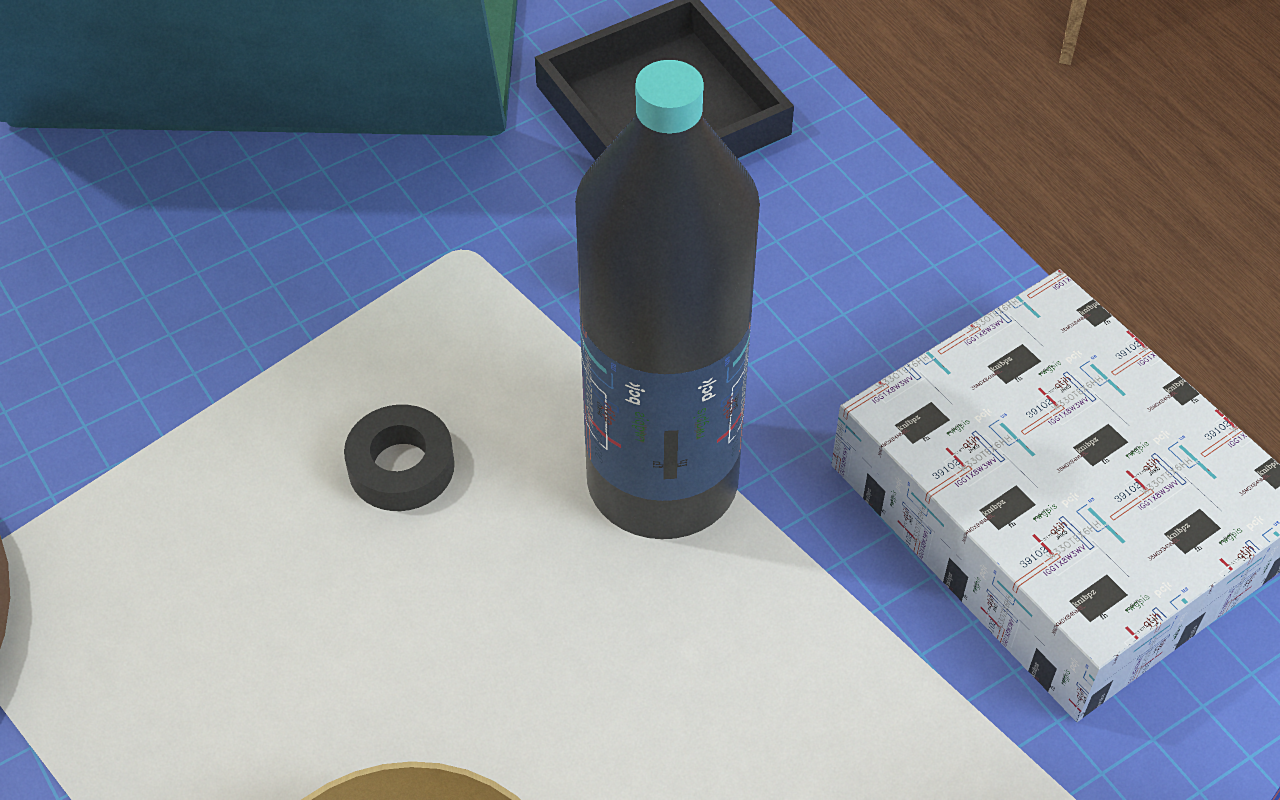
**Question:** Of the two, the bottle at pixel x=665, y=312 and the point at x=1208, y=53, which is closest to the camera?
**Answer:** the bottle at pixel x=665, y=312

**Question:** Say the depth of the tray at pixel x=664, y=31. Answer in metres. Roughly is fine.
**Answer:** 1.3 metres

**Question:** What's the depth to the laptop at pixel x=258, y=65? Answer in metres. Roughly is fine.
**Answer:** 1.2 metres

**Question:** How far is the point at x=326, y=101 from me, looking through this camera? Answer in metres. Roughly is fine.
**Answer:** 1.2 metres

